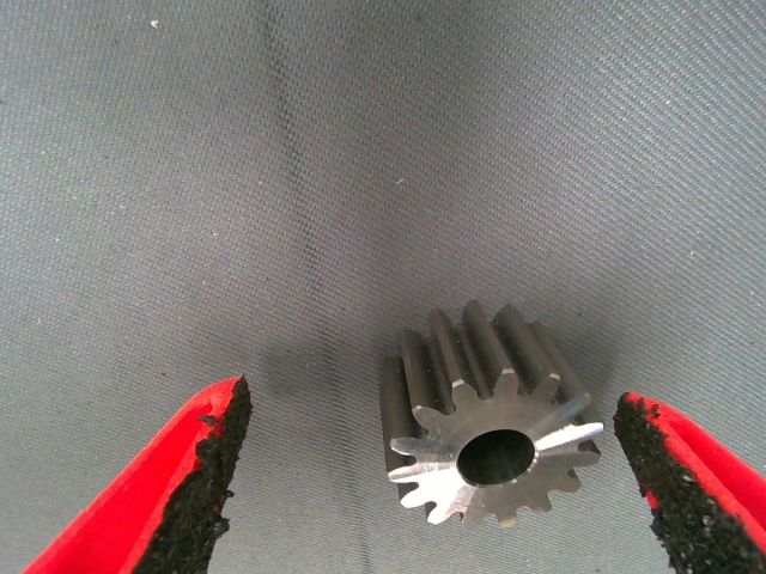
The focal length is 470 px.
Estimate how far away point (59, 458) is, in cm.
11.2
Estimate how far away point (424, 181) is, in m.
0.09
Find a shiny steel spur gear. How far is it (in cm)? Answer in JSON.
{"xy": [491, 423], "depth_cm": 8.0}
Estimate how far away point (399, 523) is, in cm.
13.5
